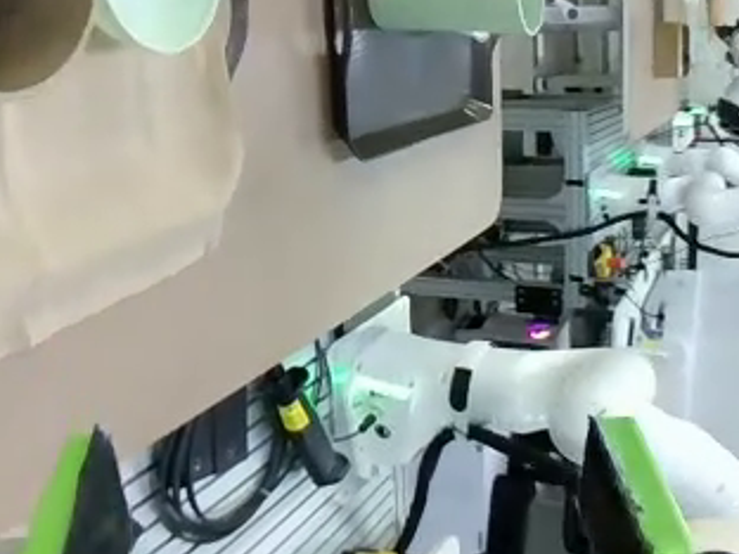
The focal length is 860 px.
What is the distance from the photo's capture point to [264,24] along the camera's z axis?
0.671 meters

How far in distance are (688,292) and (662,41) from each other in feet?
2.842

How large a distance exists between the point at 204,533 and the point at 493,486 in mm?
1891

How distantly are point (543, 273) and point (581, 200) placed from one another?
0.277 metres

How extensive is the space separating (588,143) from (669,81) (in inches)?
21.78

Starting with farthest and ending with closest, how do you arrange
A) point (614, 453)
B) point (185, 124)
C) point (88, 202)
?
point (185, 124) > point (88, 202) > point (614, 453)

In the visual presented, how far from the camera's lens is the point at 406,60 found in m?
0.898

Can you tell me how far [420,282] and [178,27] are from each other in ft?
7.517

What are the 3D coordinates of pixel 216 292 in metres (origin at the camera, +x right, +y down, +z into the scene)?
(-0.118, 0.013, 0.657)

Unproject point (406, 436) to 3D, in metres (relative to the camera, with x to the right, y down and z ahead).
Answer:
(0.048, 0.217, 1.151)

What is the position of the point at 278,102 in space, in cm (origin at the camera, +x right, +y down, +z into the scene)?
(-7.7, -14.4, 70.5)

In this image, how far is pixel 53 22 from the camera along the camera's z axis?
0.305 meters

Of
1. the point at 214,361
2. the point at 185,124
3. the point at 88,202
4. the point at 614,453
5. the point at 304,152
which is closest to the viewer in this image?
the point at 614,453

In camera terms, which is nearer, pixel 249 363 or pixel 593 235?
pixel 249 363

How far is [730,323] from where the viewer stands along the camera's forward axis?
2.589 metres

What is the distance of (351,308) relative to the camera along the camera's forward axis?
85.5 cm

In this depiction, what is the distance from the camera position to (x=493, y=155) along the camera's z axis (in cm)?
118.6

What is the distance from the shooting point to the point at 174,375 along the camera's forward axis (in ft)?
2.036

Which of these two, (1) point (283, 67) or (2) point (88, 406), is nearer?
(2) point (88, 406)

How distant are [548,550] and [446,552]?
2781 mm

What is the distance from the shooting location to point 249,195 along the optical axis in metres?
0.684

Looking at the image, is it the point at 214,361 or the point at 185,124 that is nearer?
the point at 185,124

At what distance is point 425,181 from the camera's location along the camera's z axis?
98.2 centimetres
